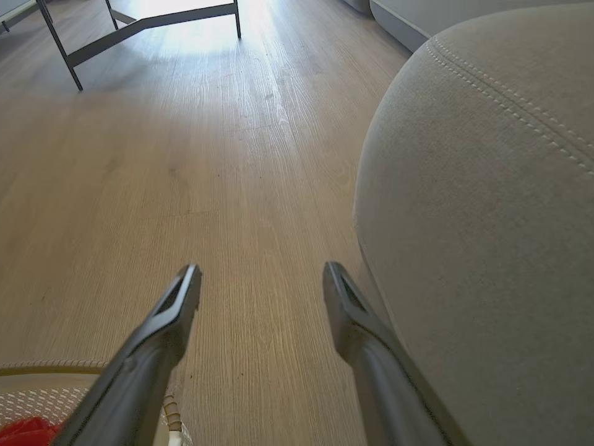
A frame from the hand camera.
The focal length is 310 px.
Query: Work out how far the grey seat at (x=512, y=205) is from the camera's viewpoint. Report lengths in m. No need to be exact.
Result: I'd estimate 0.17 meters.
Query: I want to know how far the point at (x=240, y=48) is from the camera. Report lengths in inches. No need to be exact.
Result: 48 inches, roughly.
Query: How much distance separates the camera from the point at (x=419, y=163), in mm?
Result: Approximately 247 millimeters.
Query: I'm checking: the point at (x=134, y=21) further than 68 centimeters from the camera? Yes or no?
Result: Yes.
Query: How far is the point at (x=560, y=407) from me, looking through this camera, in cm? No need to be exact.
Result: 15 centimeters.
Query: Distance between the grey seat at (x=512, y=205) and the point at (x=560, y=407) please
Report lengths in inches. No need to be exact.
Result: approx 4 inches
